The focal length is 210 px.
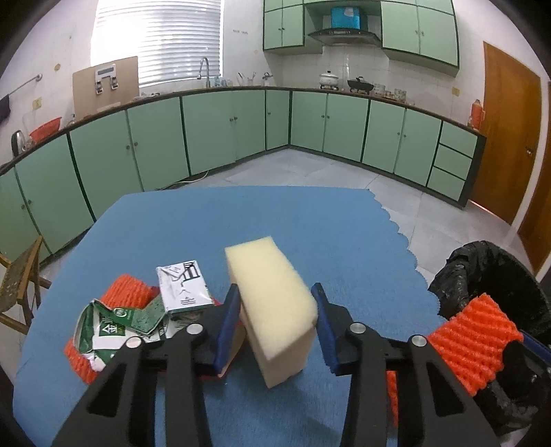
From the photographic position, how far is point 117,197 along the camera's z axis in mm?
1166

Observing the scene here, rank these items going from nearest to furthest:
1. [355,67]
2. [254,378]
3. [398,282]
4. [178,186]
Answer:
[254,378] → [398,282] → [178,186] → [355,67]

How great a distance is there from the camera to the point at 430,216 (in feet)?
4.234

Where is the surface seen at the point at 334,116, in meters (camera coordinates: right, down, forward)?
(0.609, -1.209, 1.861)

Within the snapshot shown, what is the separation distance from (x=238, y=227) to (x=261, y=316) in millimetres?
214

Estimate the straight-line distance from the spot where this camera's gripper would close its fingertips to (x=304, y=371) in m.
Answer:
0.086

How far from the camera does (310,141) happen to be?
2.204m

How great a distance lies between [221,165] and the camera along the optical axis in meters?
1.787

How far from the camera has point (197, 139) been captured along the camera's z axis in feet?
4.865

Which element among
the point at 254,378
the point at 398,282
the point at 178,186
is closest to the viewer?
the point at 254,378

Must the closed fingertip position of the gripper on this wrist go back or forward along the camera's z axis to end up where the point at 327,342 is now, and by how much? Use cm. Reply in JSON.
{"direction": "back", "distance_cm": 5.4}

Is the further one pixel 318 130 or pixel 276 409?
pixel 318 130

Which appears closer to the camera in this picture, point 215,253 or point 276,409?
point 276,409

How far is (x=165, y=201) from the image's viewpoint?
373 millimetres

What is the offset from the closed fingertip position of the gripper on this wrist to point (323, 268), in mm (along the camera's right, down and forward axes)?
(57, 6, 111)

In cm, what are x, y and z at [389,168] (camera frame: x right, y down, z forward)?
(110.8, -63.6, 177.2)

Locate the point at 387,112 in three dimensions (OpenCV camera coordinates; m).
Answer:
(1.027, -1.109, 1.493)

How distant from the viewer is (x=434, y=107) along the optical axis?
1.452 m

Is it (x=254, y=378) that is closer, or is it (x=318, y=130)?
(x=254, y=378)

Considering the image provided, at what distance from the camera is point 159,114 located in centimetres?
114.4

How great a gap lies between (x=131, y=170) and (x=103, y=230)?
3.915 feet

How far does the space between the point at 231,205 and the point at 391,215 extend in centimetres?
126.6

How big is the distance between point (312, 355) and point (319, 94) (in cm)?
232.8

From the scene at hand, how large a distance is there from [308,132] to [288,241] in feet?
7.321

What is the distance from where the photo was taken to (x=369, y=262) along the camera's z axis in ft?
0.807

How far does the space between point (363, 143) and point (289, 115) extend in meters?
0.916

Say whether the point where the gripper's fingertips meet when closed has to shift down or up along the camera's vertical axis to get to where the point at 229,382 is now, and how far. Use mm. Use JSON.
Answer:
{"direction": "down", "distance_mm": 87}
